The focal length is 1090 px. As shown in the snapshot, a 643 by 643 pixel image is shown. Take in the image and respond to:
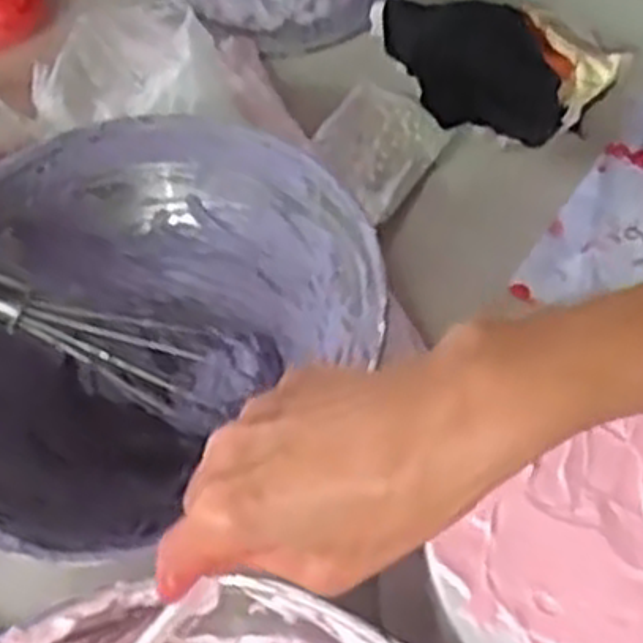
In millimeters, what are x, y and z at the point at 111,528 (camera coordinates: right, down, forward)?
(-99, 96, 532)

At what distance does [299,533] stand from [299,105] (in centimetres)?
42.6

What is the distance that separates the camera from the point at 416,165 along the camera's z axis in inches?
26.00

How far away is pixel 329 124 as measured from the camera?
0.679m

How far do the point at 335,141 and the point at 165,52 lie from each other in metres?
0.117

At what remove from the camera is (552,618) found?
1.440ft

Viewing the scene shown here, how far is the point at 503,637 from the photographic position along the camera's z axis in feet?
1.437

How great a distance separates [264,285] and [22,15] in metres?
0.269

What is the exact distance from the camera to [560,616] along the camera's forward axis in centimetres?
43.9

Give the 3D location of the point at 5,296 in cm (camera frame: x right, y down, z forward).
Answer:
(-15.4, -1.3, 53.1)

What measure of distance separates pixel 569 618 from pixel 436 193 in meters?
0.289

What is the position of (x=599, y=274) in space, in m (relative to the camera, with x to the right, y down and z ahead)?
(0.157, -0.028, 0.620)

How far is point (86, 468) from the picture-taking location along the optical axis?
1.852ft

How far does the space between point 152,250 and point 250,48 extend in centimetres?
17.8

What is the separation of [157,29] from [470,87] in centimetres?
19.7

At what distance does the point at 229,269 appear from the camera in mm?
606

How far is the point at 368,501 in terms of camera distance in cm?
32.4

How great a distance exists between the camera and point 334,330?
22.06 inches
